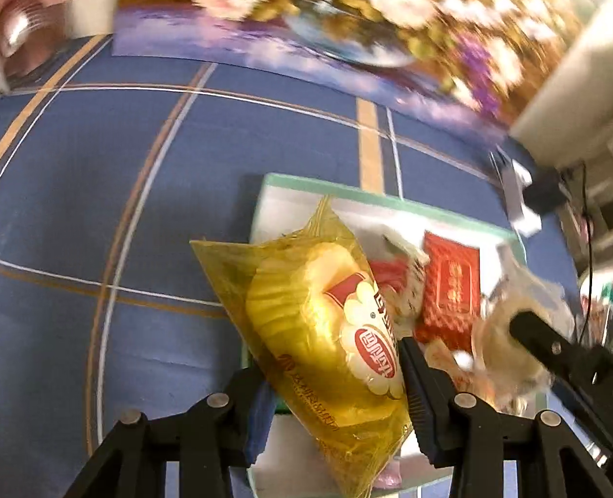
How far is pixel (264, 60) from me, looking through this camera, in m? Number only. 0.317
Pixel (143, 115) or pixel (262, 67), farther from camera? pixel (262, 67)
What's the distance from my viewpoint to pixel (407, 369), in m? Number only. 0.093
